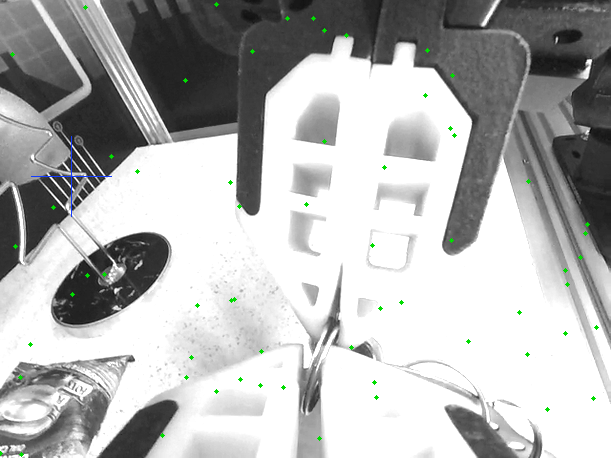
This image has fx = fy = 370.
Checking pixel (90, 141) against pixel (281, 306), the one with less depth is pixel (281, 306).
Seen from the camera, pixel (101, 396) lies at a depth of 0.331 metres.
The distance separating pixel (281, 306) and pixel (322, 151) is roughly 0.319 metres.
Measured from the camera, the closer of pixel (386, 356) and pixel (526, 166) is pixel (386, 356).
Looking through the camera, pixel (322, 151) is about 0.075 metres away.
